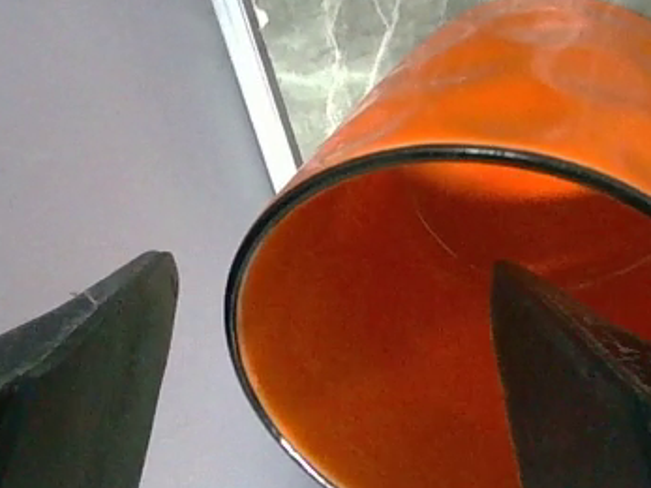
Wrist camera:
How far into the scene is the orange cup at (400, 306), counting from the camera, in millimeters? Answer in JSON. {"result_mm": 172}
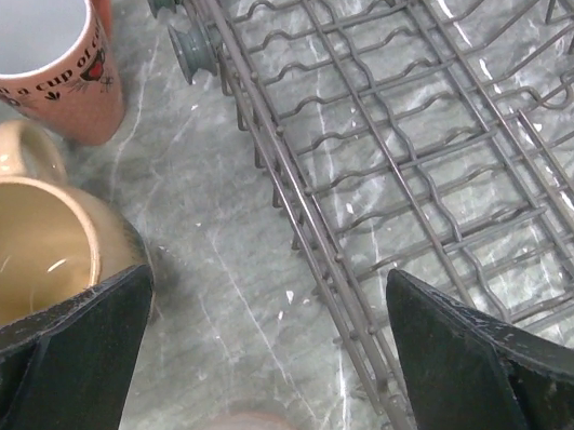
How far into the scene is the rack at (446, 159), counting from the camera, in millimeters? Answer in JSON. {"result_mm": 285}
